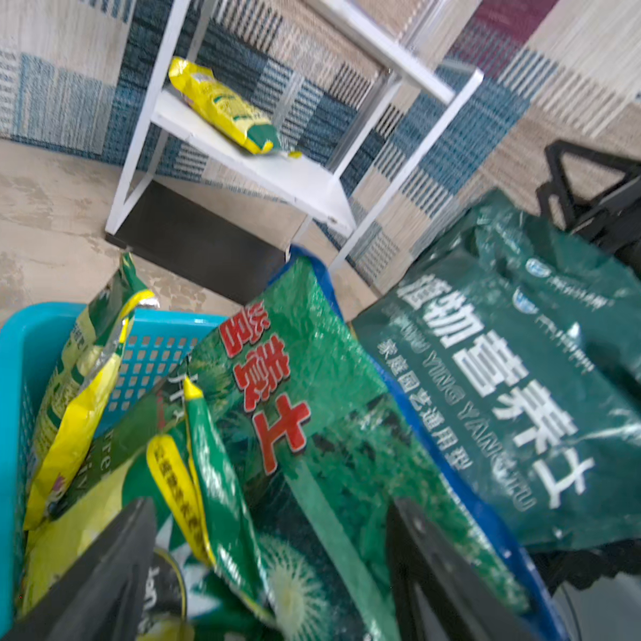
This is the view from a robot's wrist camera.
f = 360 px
Q1. Suppose a half-photo thumbnail must exclude the white shelf post at (467, 92). Which half, left or right, should it show?
[1] right
[2] left
A1. 2

Q2. When adding a border on one side to centre the basket at (164, 337), which side is left without a border, right or left?
[1] left
[2] right
A2. 2

